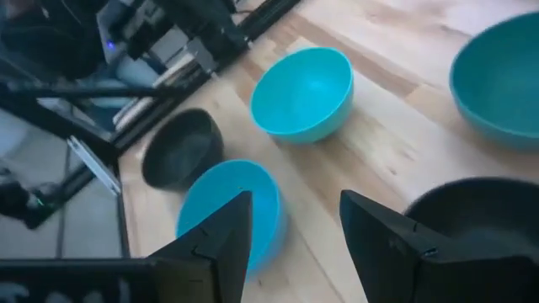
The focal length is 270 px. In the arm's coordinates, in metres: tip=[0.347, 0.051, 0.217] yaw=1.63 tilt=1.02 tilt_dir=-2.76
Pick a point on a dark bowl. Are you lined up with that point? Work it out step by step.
Dark bowl: pixel (480, 210)
Where the gripper would land, going straight down: (383, 280)
Error right in the image ≈ 0.097 m
Error up in the image ≈ 0.043 m
Image right, in the arm's axes = (cos(yaw), sin(yaw)) = (cos(1.63), sin(1.63)) = (-0.059, 0.998)
Image up, in the arm's axes = (-sin(yaw), cos(yaw)) = (-0.998, -0.059)
Move = error right × image right + error up × image up = 0.097 × (-0.059, 0.998) + 0.043 × (-0.998, -0.059) = (-0.049, 0.094) m
New position = tip + move = (0.347, 0.051) + (-0.049, 0.094) = (0.298, 0.145) m
Distance to move = √((-0.049)² + 0.094²) = 0.106 m
Lined up (within 0.02 m)? 0.106 ≥ 0.02, so no
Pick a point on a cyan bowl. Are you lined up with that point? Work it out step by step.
Cyan bowl: pixel (304, 89)
Where the gripper would land, going straight down: (383, 280)
Error right in the image ≈ -0.056 m
Error up in the image ≈ 0.283 m
Image right, in the arm's axes = (cos(yaw), sin(yaw)) = (cos(1.63), sin(1.63)) = (-0.059, 0.998)
Image up, in the arm's axes = (-sin(yaw), cos(yaw)) = (-0.998, -0.059)
Move = error right × image right + error up × image up = -0.056 × (-0.059, 0.998) + 0.283 × (-0.998, -0.059) = (-0.279, -0.073) m
New position = tip + move = (0.347, 0.051) + (-0.279, -0.073) = (0.068, -0.022) m
Distance to move = √((-0.279)² + (-0.073)²) = 0.288 m
Lined up (within 0.02 m)? 0.288 ≥ 0.02, so no
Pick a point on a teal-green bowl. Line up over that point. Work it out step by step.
Teal-green bowl: pixel (494, 68)
Where the gripper would land, going straight down: (383, 280)
Error right in the image ≈ 0.167 m
Error up in the image ≈ 0.198 m
Image right, in the arm's axes = (cos(yaw), sin(yaw)) = (cos(1.63), sin(1.63)) = (-0.059, 0.998)
Image up, in the arm's axes = (-sin(yaw), cos(yaw)) = (-0.998, -0.059)
Move = error right × image right + error up × image up = 0.167 × (-0.059, 0.998) + 0.198 × (-0.998, -0.059) = (-0.207, 0.155) m
New position = tip + move = (0.347, 0.051) + (-0.207, 0.155) = (0.140, 0.206) m
Distance to move = √((-0.207)² + 0.155²) = 0.259 m
Lined up before moving (within 0.02 m)? 0.259 ≥ 0.02, so no
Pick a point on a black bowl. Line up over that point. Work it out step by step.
Black bowl: pixel (186, 147)
Where the gripper would land, going straight down: (383, 280)
Error right in the image ≈ -0.283 m
Error up in the image ≈ 0.235 m
Image right, in the arm's axes = (cos(yaw), sin(yaw)) = (cos(1.63), sin(1.63)) = (-0.059, 0.998)
Image up, in the arm's axes = (-sin(yaw), cos(yaw)) = (-0.998, -0.059)
Move = error right × image right + error up × image up = -0.283 × (-0.059, 0.998) + 0.235 × (-0.998, -0.059) = (-0.218, -0.296) m
New position = tip + move = (0.347, 0.051) + (-0.218, -0.296) = (0.129, -0.245) m
Distance to move = √((-0.218)² + (-0.296)²) = 0.368 m
Lined up before moving (within 0.02 m)? 0.368 ≥ 0.02, so no
